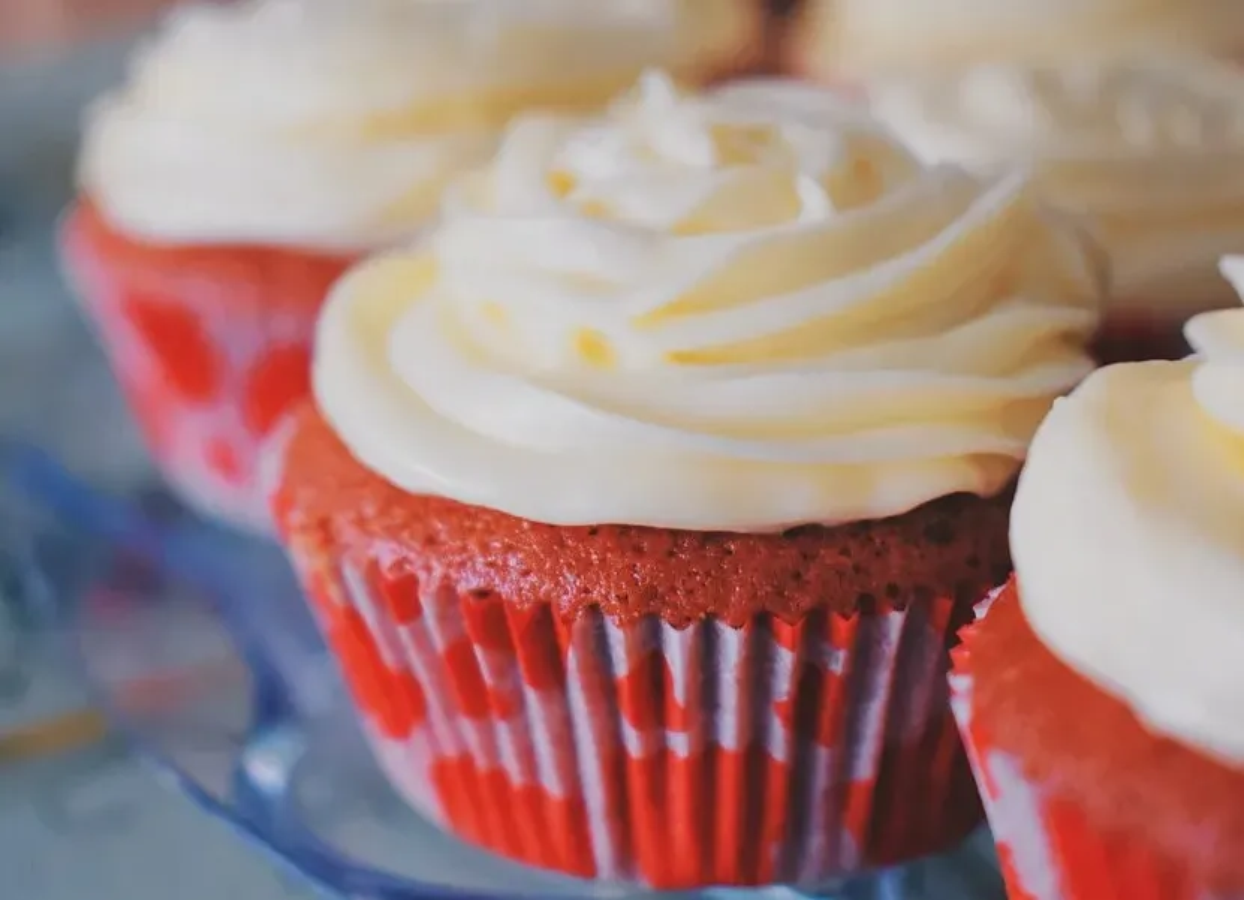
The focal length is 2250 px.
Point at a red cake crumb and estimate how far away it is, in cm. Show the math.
Pixel: (639, 553)
Endpoints: (280, 517), (999, 577)
Size in the image = √((999 − 280)² + (577 − 517)²) = 721 px
Real size ≈ 6.2 cm
Distance = focal length × real size / size in the image = 2250 × 6.2 / 721 = 19.3 cm
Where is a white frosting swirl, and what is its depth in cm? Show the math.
Pixel: (710, 321)
Endpoints: (321, 345), (1093, 297)
Size in the image = √((1093 − 321)² + (345 − 297)²) = 773 px
Real size ≈ 6.9 cm
Distance = focal length × real size / size in the image = 2250 × 6.9 / 773 = 20.1 cm
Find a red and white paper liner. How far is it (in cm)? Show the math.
Pixel: (651, 731)
Endpoints: (346, 677), (969, 779)
Size in the image = √((969 − 346)² + (779 − 677)²) = 631 px
Real size ≈ 5.8 cm
Distance = focal length × real size / size in the image = 2250 × 5.8 / 631 = 20.7 cm
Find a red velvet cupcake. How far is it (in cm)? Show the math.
Pixel: (680, 484)
Endpoints: (482, 843), (877, 131)
Size in the image = √((877 − 482)² + (843 − 131)²) = 814 px
Real size ≈ 7.3 cm
Distance = focal length × real size / size in the image = 2250 × 7.3 / 814 = 20.2 cm
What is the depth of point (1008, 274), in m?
0.206
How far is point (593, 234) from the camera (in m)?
0.200
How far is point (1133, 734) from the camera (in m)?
0.164
